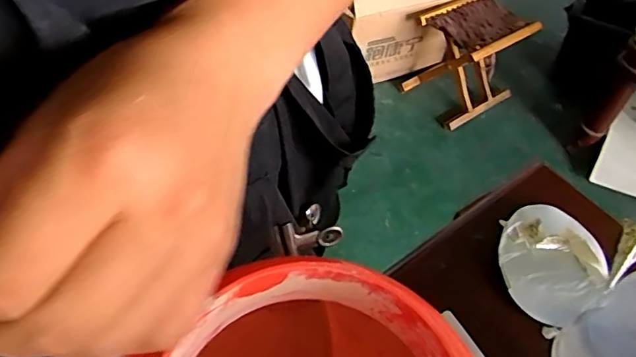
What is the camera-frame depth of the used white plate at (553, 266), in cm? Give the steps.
Opposite edges: (553, 206), (553, 327)
Physical size across the view ≈ 12.7 cm
Size in pixels = 327 − 206 = 121 px
Focal length ≈ 510 px
Distance = focal length × physical size / size in pixels = 510 × 12.7 / 121 = 53.5 cm
